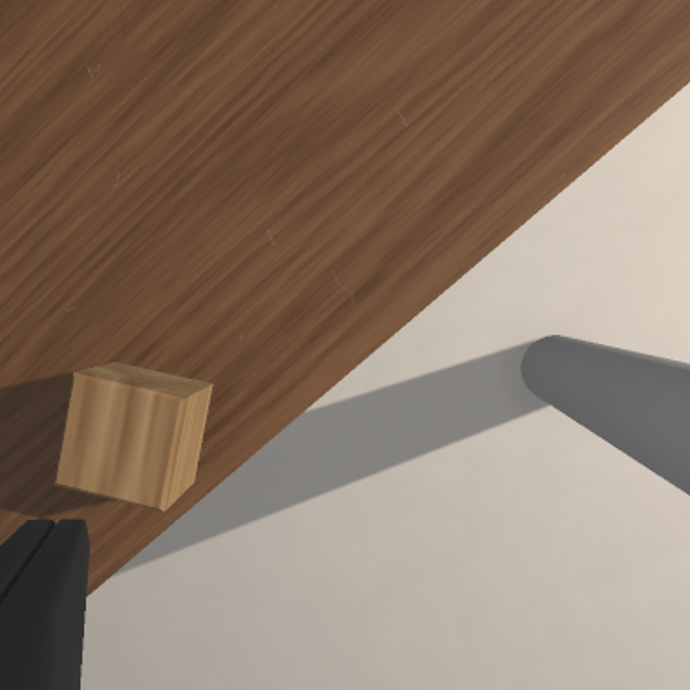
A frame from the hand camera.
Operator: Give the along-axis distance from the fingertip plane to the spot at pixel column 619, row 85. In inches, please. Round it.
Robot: About 4 in.
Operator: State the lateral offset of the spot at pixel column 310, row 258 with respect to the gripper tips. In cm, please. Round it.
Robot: Right: 4 cm.
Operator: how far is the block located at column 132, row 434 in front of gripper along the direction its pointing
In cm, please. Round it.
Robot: About 6 cm.
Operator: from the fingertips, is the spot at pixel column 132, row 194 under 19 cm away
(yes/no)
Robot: Yes.
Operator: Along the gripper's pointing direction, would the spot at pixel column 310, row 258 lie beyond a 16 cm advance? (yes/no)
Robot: No.
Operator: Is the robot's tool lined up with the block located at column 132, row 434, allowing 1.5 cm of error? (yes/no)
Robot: No.
